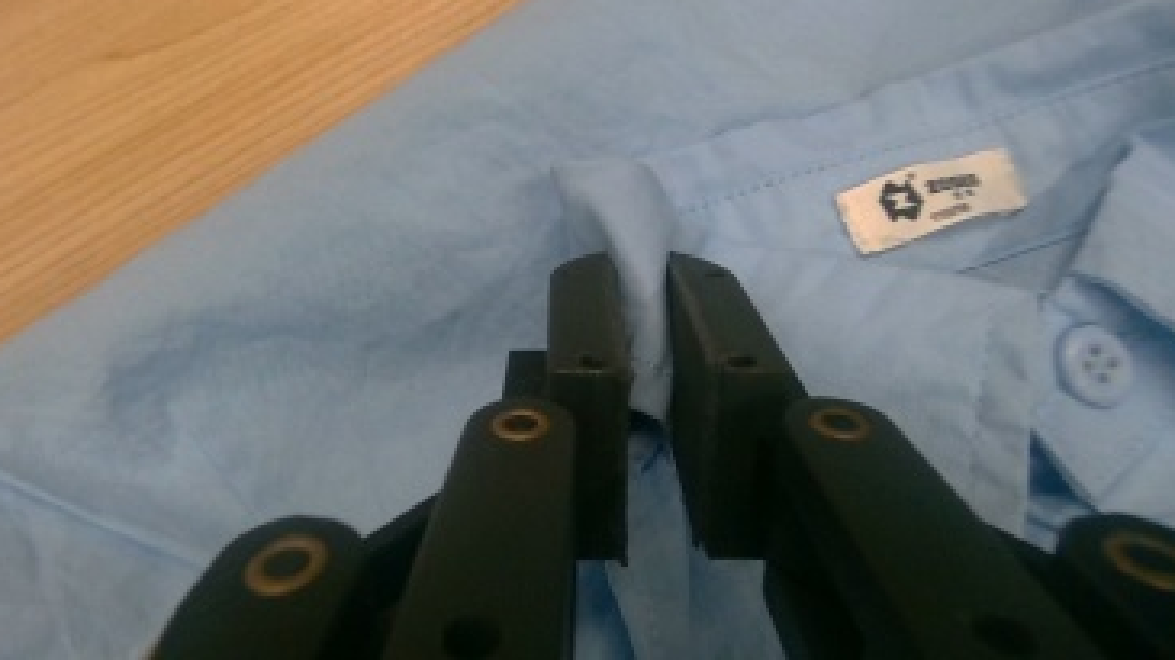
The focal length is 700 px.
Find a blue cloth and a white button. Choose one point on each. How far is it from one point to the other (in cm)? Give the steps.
Blue cloth: pixel (252, 387), depth ≈ 9.5 cm
White button: pixel (1092, 352), depth ≈ 9.2 cm
Difference across the image ≈ 11.3 cm
Depth difference = 9.5 - 9.2 = 0.3 cm
Straight-line distance = √(difference across the image² + depth difference²) = √(11.3² + 0.3²) = 11.3 cm
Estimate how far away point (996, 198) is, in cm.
10.4
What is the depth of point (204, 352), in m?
0.095
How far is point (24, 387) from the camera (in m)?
0.093
